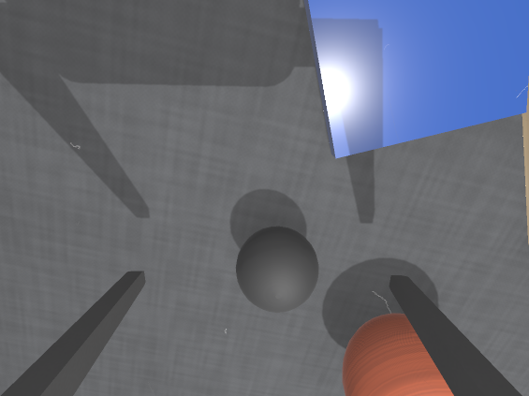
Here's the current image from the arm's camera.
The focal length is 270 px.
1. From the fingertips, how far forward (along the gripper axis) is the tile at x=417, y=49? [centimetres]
1.8 centimetres
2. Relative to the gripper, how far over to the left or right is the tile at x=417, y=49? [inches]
2.3 inches right
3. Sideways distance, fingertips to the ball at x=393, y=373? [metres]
0.055 metres right
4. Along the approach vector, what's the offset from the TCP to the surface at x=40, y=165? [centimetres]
3.1 centimetres
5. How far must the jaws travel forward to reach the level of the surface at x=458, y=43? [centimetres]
1.8 centimetres
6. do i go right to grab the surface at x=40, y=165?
no
